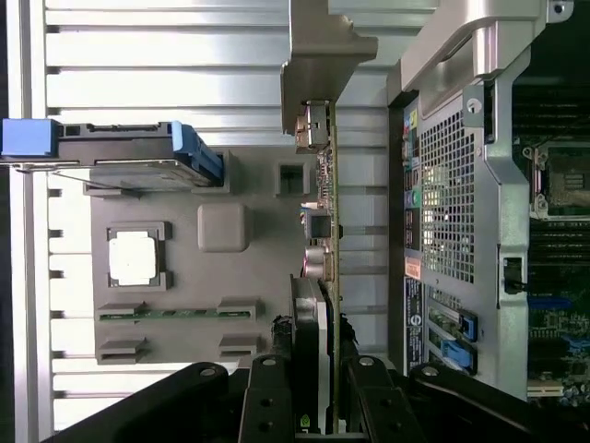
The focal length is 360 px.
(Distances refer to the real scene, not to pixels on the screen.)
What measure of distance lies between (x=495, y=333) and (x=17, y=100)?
444 mm

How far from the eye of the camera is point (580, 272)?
0.35 m

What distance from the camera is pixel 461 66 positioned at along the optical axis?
225 mm

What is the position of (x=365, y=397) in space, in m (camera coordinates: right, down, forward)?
(0.018, 0.042, 0.089)

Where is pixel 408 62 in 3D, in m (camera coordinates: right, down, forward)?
(0.091, -0.129, 0.286)

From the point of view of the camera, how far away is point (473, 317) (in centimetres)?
21.7

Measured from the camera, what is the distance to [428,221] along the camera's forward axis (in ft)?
0.95

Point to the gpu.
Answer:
(327, 221)

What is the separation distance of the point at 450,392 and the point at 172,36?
1.243 ft

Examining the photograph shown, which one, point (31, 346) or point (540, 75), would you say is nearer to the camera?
point (540, 75)

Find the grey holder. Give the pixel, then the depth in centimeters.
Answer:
[250, 268], 35.4 centimeters

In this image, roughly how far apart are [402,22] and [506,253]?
10.54 inches

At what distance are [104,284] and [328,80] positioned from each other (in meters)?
0.32

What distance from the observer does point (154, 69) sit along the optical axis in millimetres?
352

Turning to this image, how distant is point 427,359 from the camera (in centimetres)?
33.7

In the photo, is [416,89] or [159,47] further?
[159,47]

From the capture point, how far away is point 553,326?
1.139 feet

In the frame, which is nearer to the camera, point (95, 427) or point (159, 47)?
point (95, 427)

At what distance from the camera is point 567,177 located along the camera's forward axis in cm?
34.4
